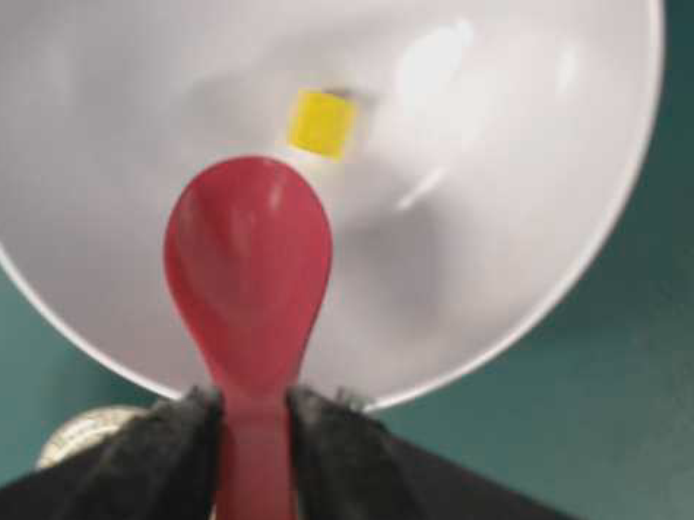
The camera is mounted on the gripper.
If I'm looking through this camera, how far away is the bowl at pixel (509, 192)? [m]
Approximately 0.220 metres.
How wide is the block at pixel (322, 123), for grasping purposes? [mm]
About 16 millimetres.
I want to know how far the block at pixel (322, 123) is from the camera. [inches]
The depth is 9.4 inches.
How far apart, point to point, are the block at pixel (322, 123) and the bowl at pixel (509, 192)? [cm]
About 5.1 centimetres.
